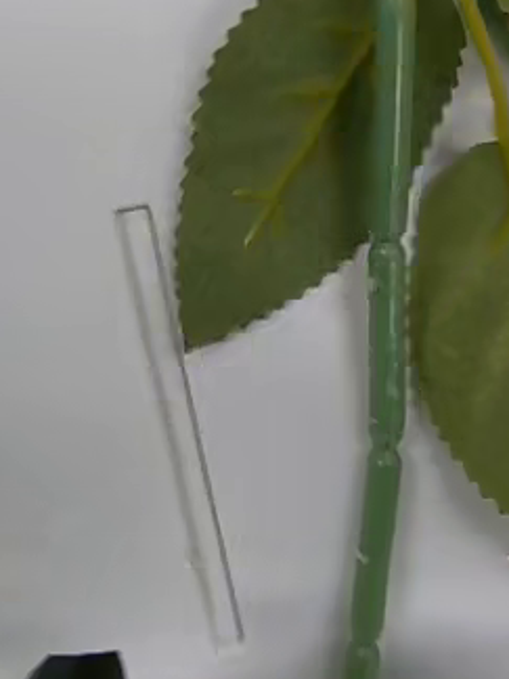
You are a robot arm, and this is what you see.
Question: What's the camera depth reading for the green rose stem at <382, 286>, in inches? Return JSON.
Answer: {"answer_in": 4.6}

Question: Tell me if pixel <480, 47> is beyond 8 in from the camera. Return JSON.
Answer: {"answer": false}

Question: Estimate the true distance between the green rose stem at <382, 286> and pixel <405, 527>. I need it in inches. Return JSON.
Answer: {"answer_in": 1.7}

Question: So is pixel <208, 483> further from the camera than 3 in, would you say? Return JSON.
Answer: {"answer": true}

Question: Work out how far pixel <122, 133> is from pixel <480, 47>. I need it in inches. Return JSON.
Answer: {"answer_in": 2.1}

